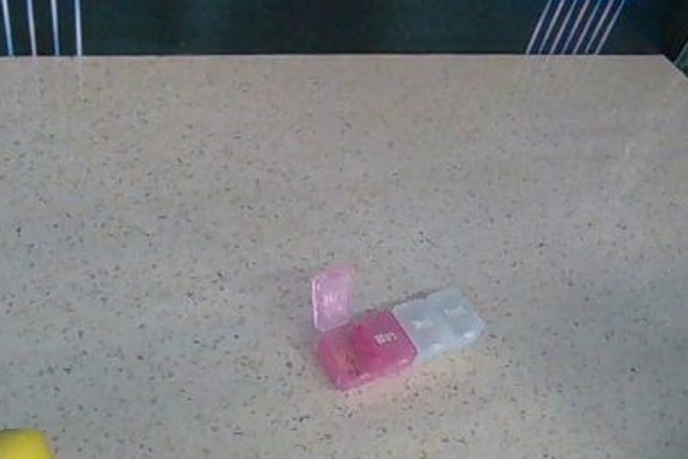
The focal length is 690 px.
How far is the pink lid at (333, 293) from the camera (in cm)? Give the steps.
Physical size ≈ 3.9 cm
Edge pixels: (333, 268), (333, 328)
Apparent size = 328 - 268 = 60 px
Distance from the camera = focal length · physical size / apparent size = 690 · 3.9 / 60 = 44.9 cm
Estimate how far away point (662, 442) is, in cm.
47.8
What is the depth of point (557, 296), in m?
0.552
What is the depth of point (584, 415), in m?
0.477
